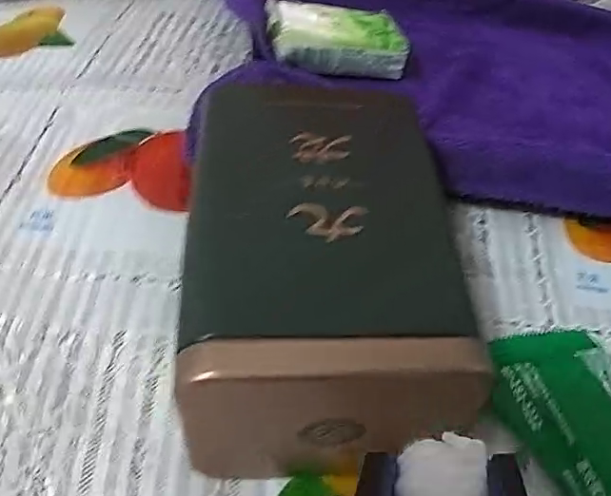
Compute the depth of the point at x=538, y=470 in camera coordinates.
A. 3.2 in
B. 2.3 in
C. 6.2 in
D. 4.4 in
C.
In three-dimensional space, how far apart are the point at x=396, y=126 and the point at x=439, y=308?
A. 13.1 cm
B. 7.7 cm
B.
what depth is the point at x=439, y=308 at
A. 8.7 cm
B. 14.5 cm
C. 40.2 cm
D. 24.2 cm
B.
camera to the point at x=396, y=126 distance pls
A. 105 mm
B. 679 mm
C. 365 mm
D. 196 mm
D.
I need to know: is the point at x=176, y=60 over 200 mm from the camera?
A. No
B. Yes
B.
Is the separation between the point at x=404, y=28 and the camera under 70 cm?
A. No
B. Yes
B.
